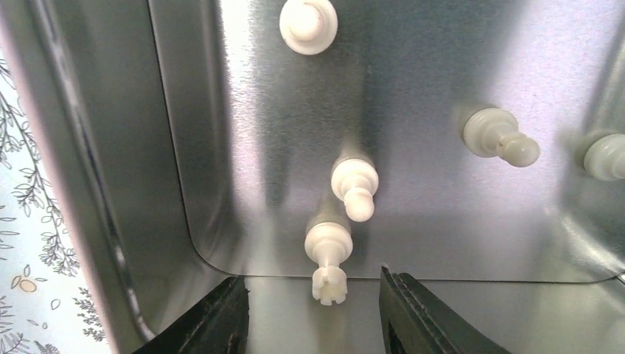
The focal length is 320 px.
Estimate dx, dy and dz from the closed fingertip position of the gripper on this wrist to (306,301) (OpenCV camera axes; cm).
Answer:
(-0.5, 1.4, 3.1)

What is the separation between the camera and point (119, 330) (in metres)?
0.076

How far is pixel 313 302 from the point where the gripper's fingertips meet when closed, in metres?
0.034

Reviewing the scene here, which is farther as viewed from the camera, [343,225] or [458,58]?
[343,225]

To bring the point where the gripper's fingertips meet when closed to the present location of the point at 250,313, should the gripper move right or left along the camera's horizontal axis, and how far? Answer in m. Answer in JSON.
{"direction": "left", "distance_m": 0.026}

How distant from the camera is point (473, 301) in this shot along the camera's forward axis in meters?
0.124

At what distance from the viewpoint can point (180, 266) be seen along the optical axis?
0.379 ft

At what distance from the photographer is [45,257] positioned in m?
0.136

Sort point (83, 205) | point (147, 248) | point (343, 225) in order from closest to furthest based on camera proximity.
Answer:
point (83, 205) < point (147, 248) < point (343, 225)

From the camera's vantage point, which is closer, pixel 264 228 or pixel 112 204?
pixel 112 204

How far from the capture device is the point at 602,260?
0.125 m

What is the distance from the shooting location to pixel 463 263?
0.127m

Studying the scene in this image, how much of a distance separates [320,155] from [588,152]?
90 mm

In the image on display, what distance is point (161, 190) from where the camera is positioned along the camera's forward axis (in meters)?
0.102

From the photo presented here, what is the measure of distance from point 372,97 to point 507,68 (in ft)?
0.136

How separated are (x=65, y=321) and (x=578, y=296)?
230 mm

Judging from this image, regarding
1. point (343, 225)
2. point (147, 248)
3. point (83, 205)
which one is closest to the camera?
point (83, 205)

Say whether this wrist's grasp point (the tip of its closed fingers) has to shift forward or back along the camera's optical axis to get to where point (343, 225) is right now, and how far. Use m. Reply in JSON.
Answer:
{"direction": "forward", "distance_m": 0.026}

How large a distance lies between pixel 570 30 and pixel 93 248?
138 mm

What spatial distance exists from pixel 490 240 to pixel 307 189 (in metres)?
0.074

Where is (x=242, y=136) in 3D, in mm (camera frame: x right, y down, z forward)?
(-24, -15, 107)

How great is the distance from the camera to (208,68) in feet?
0.320

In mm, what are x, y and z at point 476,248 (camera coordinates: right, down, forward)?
(64, 27, 124)

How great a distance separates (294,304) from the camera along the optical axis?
125mm

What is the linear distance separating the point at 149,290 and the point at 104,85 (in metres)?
0.058

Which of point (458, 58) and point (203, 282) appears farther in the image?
point (203, 282)

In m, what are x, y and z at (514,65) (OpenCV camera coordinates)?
(0.061, -0.035, 0.095)
